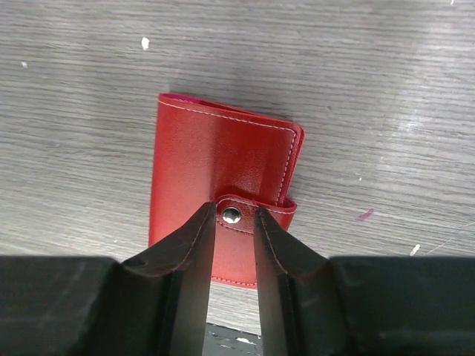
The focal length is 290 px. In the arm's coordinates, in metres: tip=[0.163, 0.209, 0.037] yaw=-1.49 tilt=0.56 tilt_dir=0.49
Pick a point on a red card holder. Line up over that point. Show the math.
Red card holder: at (228, 156)
Going straight down, the gripper lands at: (234, 209)
Offset right in the picture ≈ -0.004 m
Offset up in the picture ≈ 0.028 m
Picture right, in the arm's axes = (cos(yaw), sin(yaw)) = (cos(-1.49), sin(-1.49)) = (0.081, -0.997)
Picture up, in the arm's axes = (-sin(yaw), cos(yaw)) = (0.997, 0.081)
Move = offset right * picture right + offset up * picture up = -0.004 * (0.081, -0.997) + 0.028 * (0.997, 0.081) = (0.028, 0.006) m
New position = tip + move = (0.163, 0.209) + (0.028, 0.006) = (0.191, 0.215) m
Distance to move = sqrt(0.028^2 + 0.006^2) = 0.029 m
Lined up before the move (within 0.02 m)? 0.029 >= 0.02, so no
